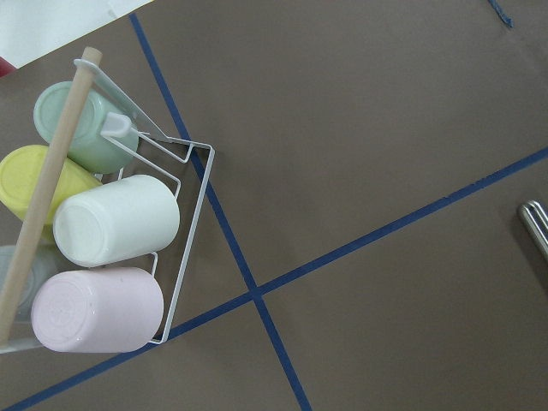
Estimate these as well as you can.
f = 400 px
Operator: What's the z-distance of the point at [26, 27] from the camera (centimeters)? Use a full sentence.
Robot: The estimated depth of the point at [26, 27] from the camera is 66.0cm.
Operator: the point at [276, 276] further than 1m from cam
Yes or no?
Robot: No
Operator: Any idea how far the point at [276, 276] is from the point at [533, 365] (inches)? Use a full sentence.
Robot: The distance separating the point at [276, 276] and the point at [533, 365] is roughly 10.7in.
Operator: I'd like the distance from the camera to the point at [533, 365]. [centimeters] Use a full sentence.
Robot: The point at [533, 365] has a depth from the camera of 39.4cm.
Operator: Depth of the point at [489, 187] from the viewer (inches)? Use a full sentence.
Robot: The distance between the lens and the point at [489, 187] is 17.0in.
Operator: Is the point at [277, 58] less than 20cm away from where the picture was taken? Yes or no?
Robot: No
